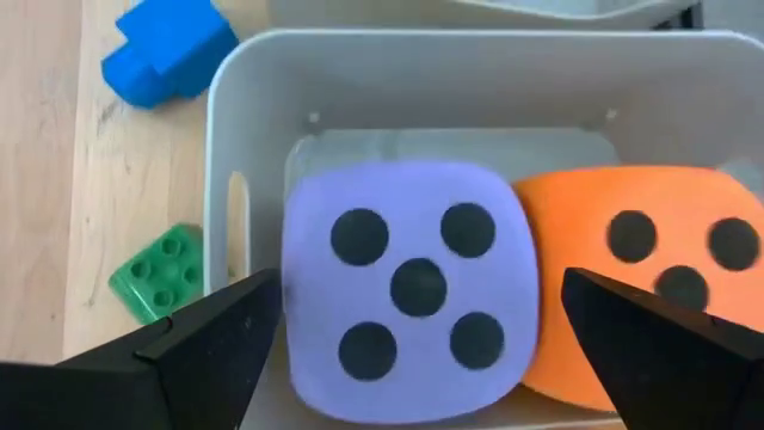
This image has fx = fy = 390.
If motion from the orange foam die @ (646, 275)'s position to the purple foam die @ (406, 281)'s position continued one more equal step, would it end up to the left or right of the purple foam die @ (406, 281)? left
In a copy of this image mirrored top-to-bottom, is the purple foam die @ (406, 281) to the right or left of the orange foam die @ (646, 275)? left
